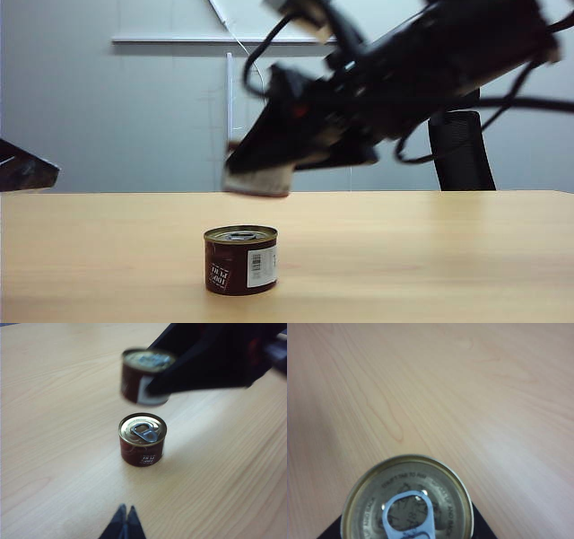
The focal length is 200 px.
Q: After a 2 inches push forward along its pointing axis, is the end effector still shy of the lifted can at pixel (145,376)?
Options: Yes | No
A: Yes
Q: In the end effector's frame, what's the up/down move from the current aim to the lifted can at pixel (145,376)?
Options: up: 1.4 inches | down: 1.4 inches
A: up: 1.4 inches
